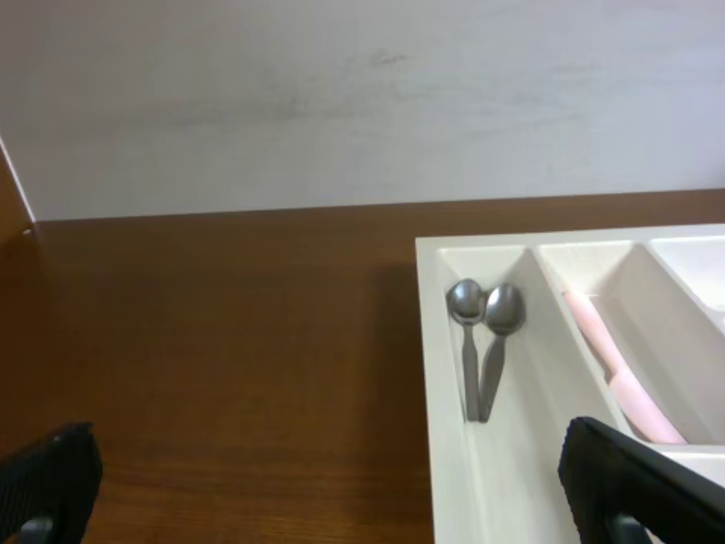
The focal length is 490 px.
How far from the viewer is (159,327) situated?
428 mm

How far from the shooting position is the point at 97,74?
22.50 inches

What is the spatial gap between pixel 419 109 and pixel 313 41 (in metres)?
0.140

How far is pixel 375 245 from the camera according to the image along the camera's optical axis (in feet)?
1.728

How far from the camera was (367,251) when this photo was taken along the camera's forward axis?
51.8 centimetres

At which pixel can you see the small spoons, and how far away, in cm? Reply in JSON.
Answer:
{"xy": [503, 310], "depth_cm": 39.4}

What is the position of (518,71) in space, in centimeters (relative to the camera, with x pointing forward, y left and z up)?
(53.8, -16.8, 21.6)

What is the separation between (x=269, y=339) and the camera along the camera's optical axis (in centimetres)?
40.0

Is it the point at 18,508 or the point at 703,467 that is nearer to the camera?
the point at 18,508

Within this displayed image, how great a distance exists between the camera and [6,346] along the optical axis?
418mm

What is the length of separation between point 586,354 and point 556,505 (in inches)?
3.29

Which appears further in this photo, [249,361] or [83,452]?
[249,361]

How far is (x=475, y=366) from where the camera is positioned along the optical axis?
1.164ft

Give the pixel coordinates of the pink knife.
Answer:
(612, 370)

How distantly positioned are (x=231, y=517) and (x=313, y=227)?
36.9 centimetres

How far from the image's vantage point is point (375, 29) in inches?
20.78

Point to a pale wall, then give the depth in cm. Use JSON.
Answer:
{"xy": [376, 91], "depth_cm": 55.8}

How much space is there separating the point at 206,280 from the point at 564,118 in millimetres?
428

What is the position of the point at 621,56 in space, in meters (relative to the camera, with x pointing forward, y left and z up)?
(0.524, -0.270, 0.225)

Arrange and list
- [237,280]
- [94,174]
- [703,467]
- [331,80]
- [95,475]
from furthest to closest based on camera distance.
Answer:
[94,174] > [331,80] > [237,280] > [703,467] > [95,475]
